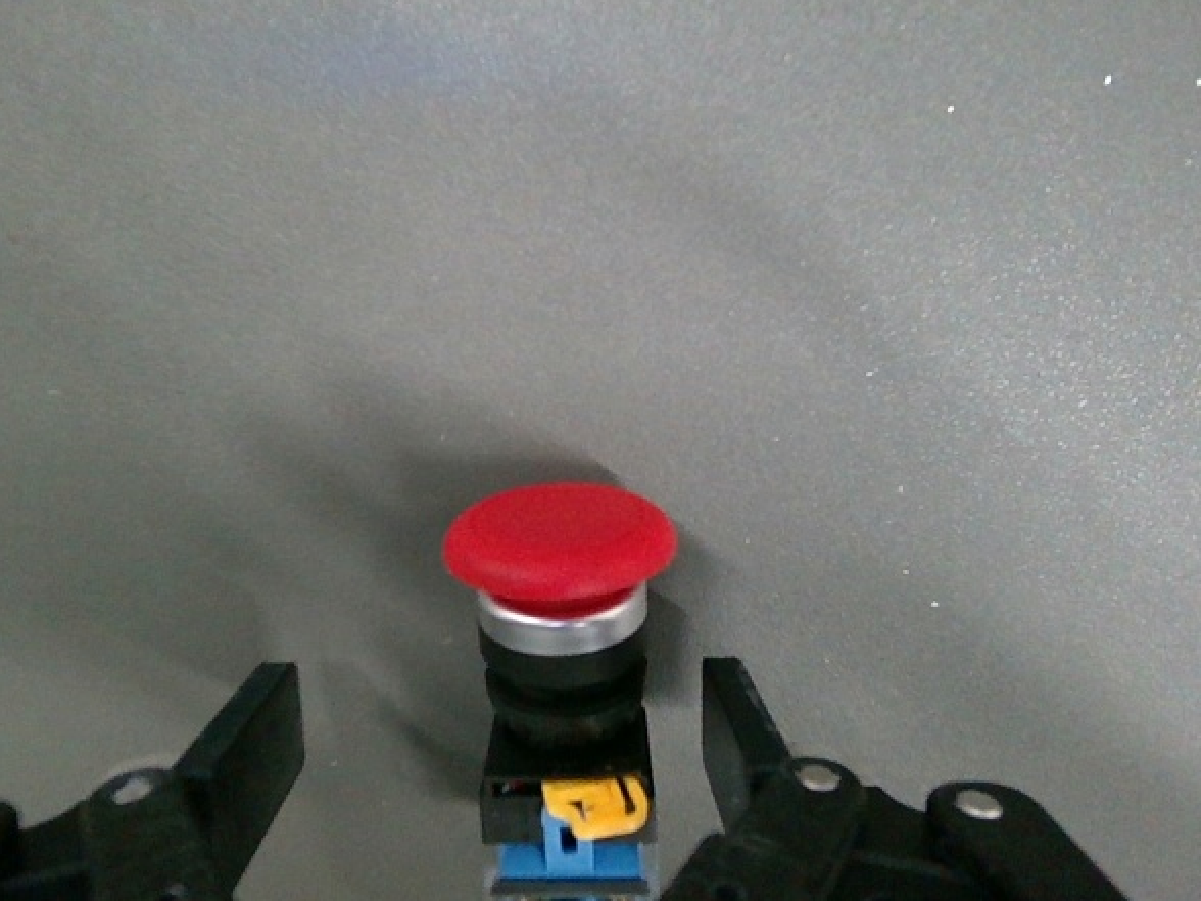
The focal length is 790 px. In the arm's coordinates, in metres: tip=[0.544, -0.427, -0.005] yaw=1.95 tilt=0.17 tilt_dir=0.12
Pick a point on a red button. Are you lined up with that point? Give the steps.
Red button: at (558, 550)
Going straight down, the gripper lands at: (504, 720)
Gap right in the picture ≈ 0.013 m
Gap up in the picture ≈ 0.050 m
Picture right, in the arm's axes = (cos(yaw), sin(yaw)) = (cos(1.95), sin(1.95)) = (-0.370, 0.929)
Picture up, in the arm's axes = (-sin(yaw), cos(yaw)) = (-0.929, -0.370)
Move = gap right * picture right + gap up * picture up = 0.013 * (-0.370, 0.929) + 0.050 * (-0.929, -0.370) = (-0.051, -0.006) m
New position = tip + move = (0.544, -0.427) + (-0.051, -0.006) = (0.493, -0.433) m
Length of the move = sqrt((-0.051)^2 + (-0.006)^2) = 0.051 m
Lined up (within 0.02 m)? 0.051 >= 0.02, so no
